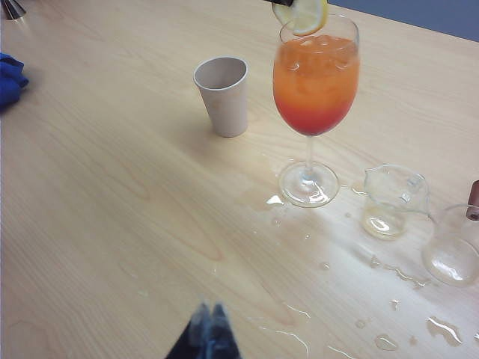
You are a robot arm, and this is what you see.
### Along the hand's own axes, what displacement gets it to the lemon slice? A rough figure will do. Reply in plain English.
In the tool frame, the lemon slice is offset from the fingertips by 6 centimetres to the right, 5 centimetres up and 26 centimetres forward.

